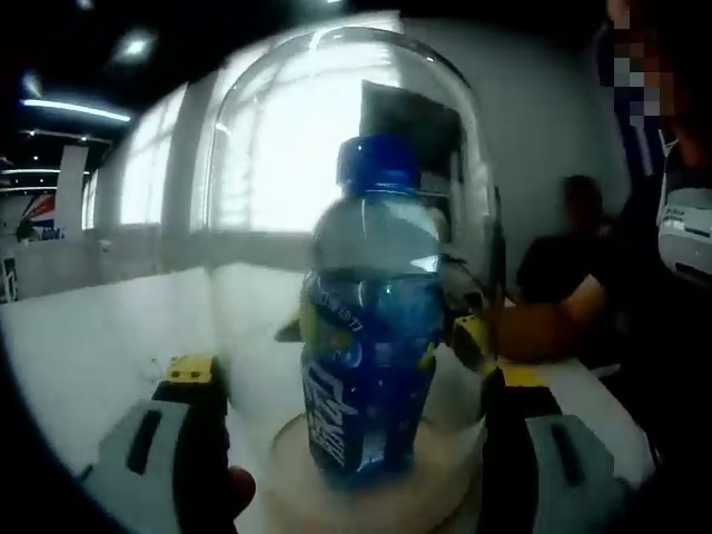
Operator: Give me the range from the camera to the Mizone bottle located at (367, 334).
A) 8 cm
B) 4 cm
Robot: A)
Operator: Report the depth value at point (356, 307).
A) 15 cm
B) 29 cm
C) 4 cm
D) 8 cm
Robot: D)
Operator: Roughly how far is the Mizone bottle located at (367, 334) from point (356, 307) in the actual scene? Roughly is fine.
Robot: 1 cm
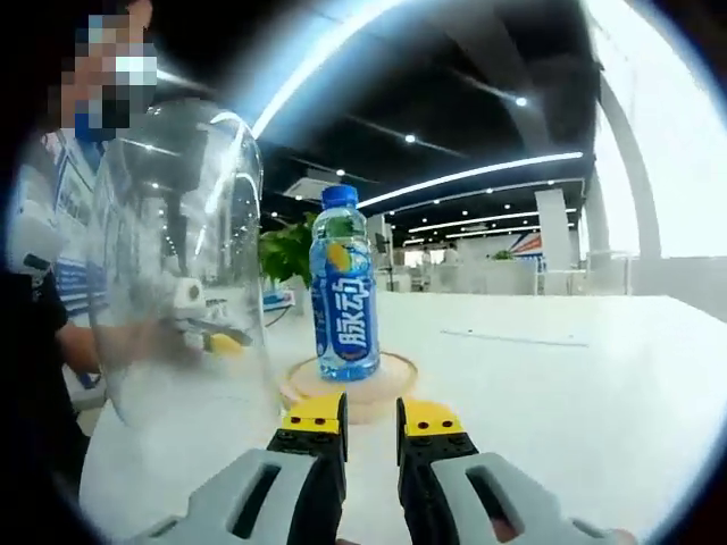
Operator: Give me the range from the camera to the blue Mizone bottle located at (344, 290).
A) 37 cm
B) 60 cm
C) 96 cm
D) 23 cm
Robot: D)
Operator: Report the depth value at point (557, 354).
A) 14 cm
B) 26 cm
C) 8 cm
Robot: B)
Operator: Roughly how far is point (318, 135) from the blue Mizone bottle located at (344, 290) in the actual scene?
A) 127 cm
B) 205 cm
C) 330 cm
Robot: C)
